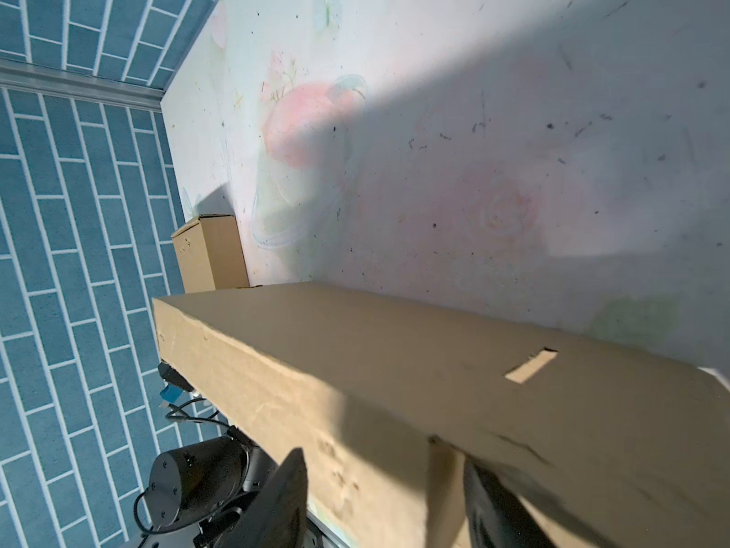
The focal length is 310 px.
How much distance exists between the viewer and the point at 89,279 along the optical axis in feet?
2.05

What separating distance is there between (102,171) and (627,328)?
0.85 meters

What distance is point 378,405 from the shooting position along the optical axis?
0.09 meters

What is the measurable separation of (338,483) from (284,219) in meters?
0.34

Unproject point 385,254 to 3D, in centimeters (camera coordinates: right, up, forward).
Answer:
(2.0, 1.6, 28.7)

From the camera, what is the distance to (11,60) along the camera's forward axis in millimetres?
555

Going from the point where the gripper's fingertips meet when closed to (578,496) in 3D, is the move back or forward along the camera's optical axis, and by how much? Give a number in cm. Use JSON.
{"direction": "back", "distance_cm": 2.7}

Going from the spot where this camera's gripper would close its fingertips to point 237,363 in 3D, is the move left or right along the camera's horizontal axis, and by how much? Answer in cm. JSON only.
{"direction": "left", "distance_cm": 6.5}

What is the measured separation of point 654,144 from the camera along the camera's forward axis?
0.15 meters

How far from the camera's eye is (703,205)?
139 millimetres

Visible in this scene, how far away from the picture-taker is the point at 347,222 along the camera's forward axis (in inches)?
12.49

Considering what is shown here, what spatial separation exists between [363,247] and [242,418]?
0.617ft

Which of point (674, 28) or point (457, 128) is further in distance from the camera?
point (457, 128)

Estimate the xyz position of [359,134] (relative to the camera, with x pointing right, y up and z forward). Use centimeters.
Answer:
(-0.4, 11.9, 28.7)

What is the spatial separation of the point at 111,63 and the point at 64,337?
0.47 m

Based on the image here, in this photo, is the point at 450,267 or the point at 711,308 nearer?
the point at 711,308

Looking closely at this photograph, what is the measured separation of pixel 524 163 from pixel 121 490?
88.1 centimetres

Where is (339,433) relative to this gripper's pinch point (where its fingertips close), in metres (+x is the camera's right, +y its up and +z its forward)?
(-0.012, 0.005, 0.008)

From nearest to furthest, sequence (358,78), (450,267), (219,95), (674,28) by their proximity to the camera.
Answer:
(674,28) < (450,267) < (358,78) < (219,95)

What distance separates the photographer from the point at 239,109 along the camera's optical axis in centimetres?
43.6

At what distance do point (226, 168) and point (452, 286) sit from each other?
1.361 ft

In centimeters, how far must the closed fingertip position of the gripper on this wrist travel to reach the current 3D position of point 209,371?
12.8

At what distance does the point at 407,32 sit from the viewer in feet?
0.78

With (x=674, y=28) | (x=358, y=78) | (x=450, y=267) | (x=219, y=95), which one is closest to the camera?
(x=674, y=28)

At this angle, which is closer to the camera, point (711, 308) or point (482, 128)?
point (711, 308)

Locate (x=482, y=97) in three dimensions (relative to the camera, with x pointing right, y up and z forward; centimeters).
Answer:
(7.8, 10.9, 20.4)

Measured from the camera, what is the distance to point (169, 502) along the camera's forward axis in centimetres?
27.4
